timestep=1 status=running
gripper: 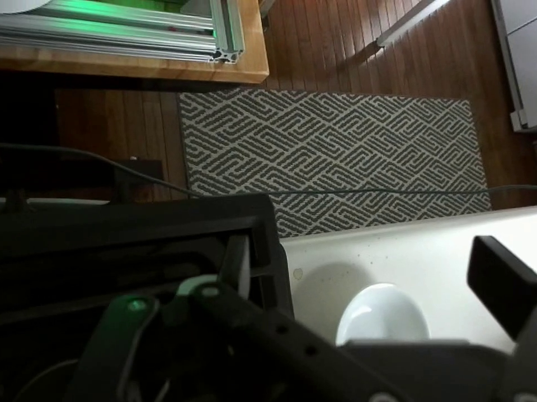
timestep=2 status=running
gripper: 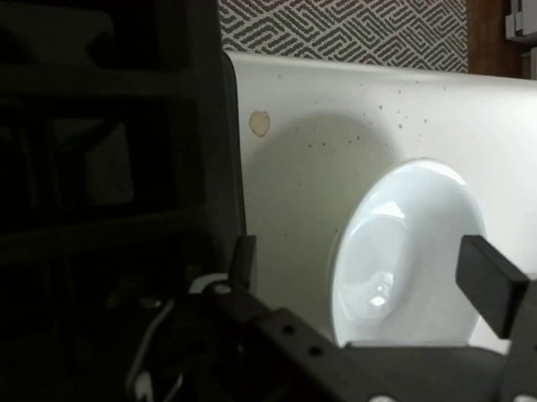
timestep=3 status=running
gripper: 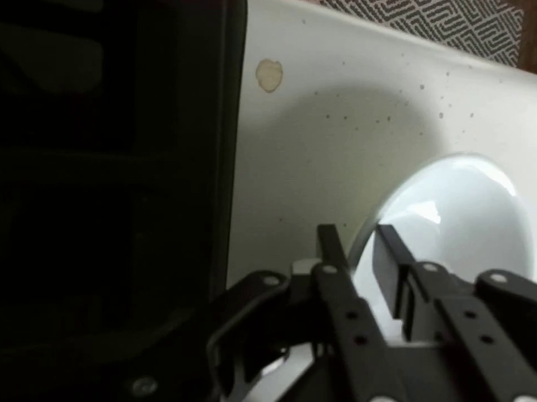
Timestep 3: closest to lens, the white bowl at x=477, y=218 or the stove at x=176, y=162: The stove
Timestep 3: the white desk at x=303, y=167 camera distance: 0.18 m
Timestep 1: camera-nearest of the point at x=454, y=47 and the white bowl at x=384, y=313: The white bowl at x=384, y=313
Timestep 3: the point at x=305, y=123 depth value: 0.18 m
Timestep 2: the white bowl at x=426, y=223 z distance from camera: 0.25 m
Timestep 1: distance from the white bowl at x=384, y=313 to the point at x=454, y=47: 1.99 m
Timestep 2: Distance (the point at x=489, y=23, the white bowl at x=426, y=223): 1.96 m
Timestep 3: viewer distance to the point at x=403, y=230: 0.21 m
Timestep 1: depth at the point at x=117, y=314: 0.10 m
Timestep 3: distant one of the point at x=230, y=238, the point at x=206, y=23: The point at x=230, y=238
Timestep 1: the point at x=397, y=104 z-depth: 1.82 m
